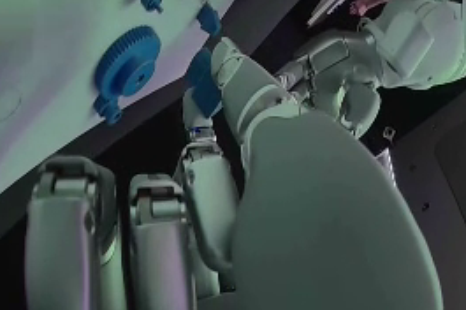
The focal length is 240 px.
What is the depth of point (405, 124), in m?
2.75
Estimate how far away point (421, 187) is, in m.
1.96
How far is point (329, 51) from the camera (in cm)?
22.0
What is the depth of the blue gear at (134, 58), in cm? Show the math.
Physical size ~ 5.8 cm
Edge pixels: (100, 93), (157, 36)
Size in the image = sqrt((157 - 100)**2 + (93 - 36)**2) = 81 px
Depth = focal length * physical size / size in the image = 240 * 5.8 / 81 = 17.2 cm
